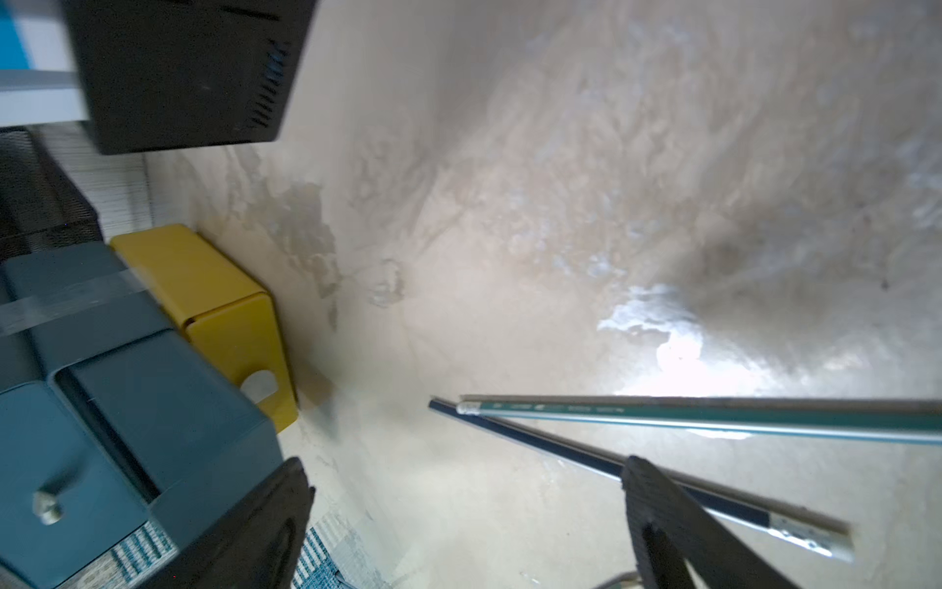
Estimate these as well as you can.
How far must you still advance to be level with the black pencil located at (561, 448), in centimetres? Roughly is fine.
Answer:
6 centimetres.
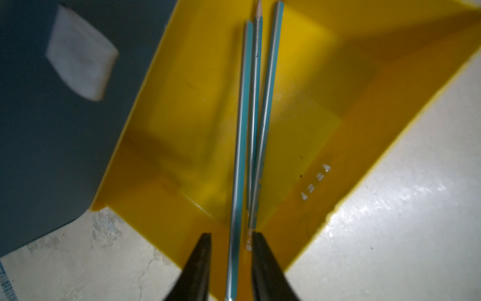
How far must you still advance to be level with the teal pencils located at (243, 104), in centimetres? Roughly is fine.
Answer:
6 centimetres.
